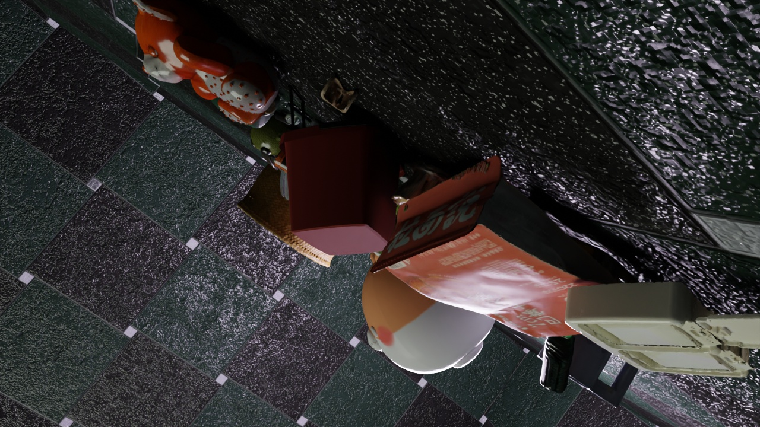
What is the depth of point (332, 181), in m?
0.571
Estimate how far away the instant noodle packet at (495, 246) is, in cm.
51.4
